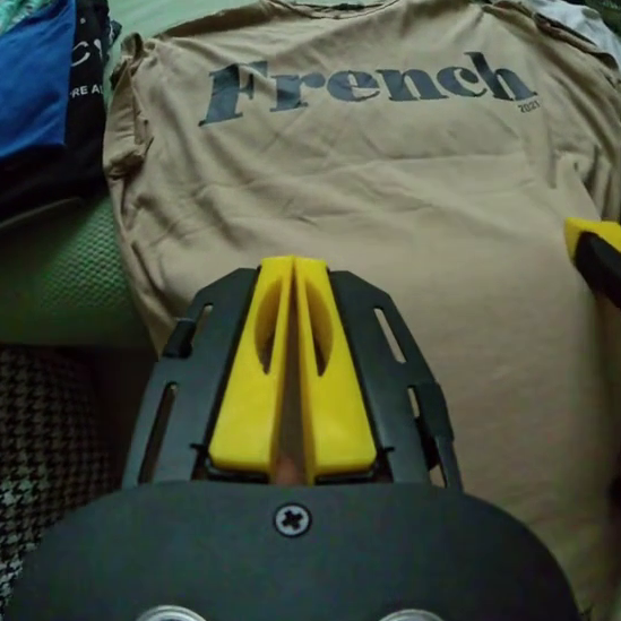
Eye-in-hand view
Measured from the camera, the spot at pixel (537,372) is 7.3 inches away.
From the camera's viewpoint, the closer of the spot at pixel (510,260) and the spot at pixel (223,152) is the spot at pixel (510,260).
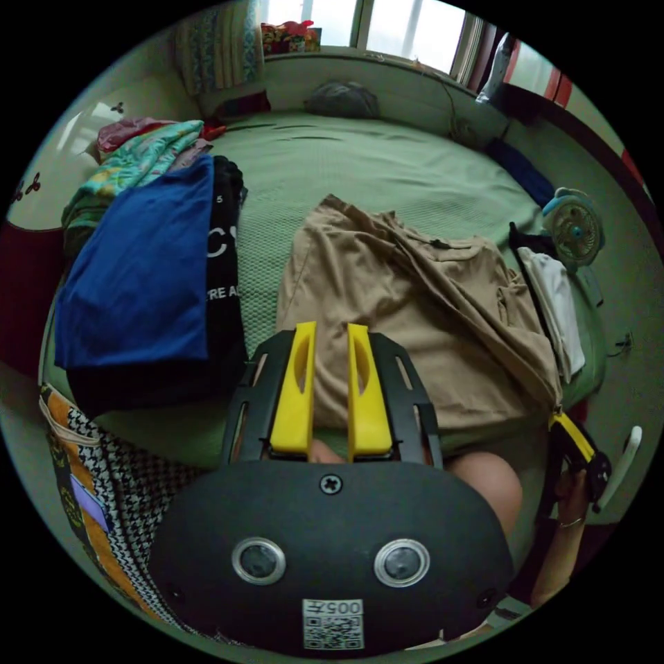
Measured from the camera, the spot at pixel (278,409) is 2.9 inches away.
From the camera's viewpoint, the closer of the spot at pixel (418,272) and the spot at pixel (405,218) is the spot at pixel (418,272).
